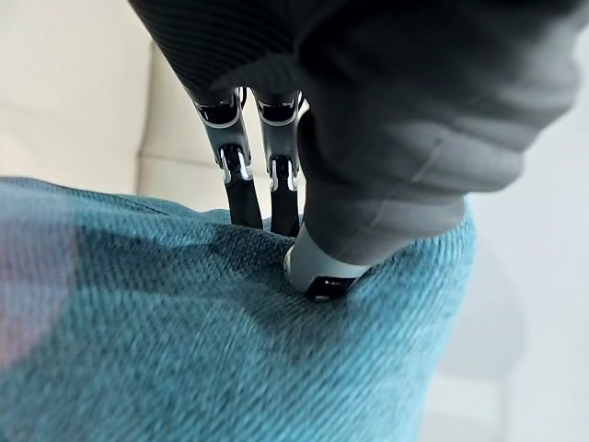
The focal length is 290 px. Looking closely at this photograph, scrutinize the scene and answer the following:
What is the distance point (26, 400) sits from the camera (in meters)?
0.07

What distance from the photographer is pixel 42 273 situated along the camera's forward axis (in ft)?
0.29

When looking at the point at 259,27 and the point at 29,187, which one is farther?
the point at 29,187

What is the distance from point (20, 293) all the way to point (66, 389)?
3.2 centimetres

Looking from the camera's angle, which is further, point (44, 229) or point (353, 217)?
point (44, 229)

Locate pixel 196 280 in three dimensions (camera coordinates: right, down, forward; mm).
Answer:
(-36, 15, 100)

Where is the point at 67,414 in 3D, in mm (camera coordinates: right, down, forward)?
(-60, 46, 74)

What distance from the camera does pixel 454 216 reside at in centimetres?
6.5

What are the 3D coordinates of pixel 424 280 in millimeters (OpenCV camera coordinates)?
(39, 14, 92)

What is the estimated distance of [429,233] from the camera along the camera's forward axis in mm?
67

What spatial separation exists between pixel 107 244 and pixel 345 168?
0.09 m

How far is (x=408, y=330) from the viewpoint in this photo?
88 millimetres

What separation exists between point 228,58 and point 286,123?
0.07 m

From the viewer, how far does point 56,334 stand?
3.24 inches

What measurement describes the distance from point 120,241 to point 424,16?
107mm

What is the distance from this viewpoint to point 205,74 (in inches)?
3.43

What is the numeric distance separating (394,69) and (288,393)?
7.9 cm

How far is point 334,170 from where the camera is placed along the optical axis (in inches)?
2.42

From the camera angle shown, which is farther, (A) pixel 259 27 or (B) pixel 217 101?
(B) pixel 217 101

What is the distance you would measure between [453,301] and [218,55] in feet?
0.34

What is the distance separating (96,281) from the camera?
0.303 ft
